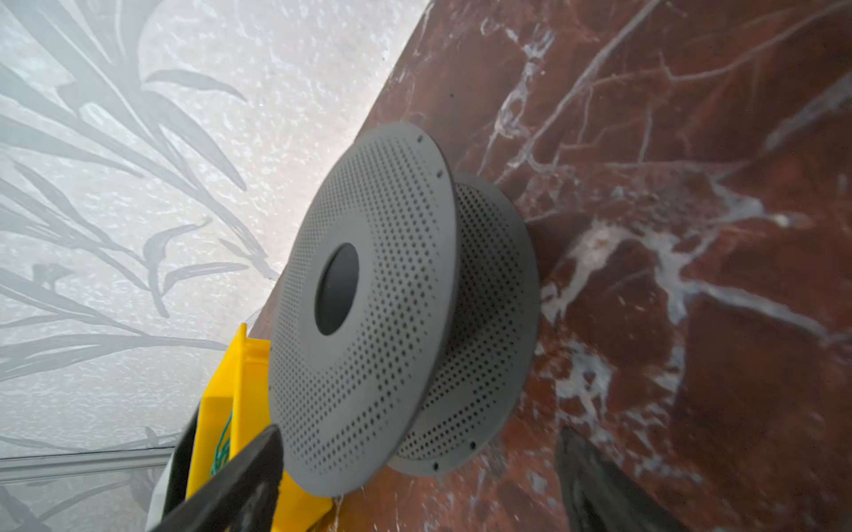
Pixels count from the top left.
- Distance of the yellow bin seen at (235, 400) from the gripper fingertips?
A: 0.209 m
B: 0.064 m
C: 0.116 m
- A
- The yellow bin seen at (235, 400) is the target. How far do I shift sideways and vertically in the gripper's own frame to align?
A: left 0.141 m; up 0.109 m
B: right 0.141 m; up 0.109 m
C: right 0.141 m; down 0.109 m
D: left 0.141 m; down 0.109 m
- D
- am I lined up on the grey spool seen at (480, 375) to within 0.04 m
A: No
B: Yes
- A
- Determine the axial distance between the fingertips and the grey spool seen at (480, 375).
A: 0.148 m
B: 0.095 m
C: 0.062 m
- C
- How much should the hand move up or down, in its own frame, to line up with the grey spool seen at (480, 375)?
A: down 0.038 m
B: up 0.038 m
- A
